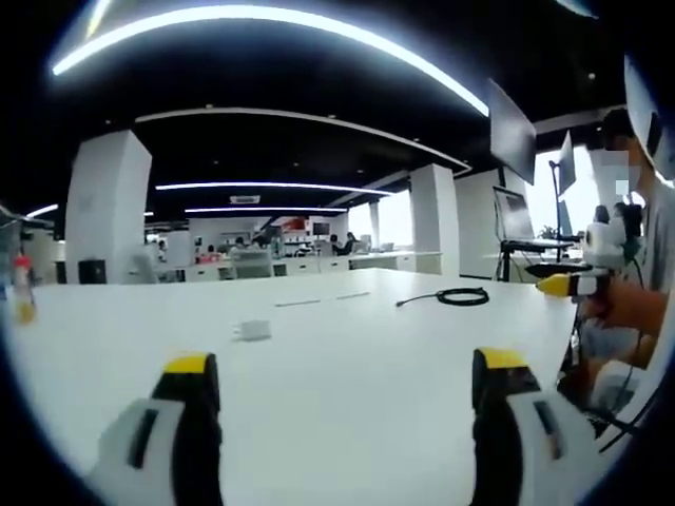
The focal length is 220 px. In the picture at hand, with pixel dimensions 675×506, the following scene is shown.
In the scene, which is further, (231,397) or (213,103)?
(213,103)

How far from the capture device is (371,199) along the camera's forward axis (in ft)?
19.662

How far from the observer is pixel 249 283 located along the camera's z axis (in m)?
0.991

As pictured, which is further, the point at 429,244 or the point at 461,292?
the point at 429,244

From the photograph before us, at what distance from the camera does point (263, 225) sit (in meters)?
5.811

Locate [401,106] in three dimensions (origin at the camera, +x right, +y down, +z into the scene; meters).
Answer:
(0.834, -2.035, 2.566)

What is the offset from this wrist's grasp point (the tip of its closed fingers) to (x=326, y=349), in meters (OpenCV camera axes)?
(-0.021, 0.097, 0.187)

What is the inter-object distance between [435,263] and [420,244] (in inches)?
27.15

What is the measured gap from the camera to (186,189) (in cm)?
421.9

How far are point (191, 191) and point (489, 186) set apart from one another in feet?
23.113

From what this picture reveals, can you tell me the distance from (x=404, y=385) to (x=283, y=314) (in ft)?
1.169

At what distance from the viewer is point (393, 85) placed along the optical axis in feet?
6.983

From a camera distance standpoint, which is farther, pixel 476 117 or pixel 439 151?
pixel 439 151

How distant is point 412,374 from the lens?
0.732ft

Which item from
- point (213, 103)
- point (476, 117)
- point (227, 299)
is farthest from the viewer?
point (476, 117)

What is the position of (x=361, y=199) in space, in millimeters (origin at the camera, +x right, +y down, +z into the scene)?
(533, -1440, 6056)

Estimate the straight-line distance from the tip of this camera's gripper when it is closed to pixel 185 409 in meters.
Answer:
0.093

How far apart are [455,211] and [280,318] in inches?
189.17

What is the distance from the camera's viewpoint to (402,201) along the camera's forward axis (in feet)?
18.621

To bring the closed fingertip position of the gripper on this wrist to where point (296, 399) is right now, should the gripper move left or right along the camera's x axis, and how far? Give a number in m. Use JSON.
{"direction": "left", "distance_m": 0.044}

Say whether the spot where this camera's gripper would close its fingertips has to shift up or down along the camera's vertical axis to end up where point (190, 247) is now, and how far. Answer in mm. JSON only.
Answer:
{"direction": "up", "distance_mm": 99}

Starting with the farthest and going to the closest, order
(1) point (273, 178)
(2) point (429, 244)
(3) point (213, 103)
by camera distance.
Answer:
(1) point (273, 178)
(2) point (429, 244)
(3) point (213, 103)

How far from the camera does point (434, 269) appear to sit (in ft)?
13.529

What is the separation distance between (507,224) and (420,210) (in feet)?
13.559

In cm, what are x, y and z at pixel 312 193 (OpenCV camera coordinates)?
(-79.7, -157.7, 586.0)

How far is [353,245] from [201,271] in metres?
3.819

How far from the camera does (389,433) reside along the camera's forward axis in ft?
0.434
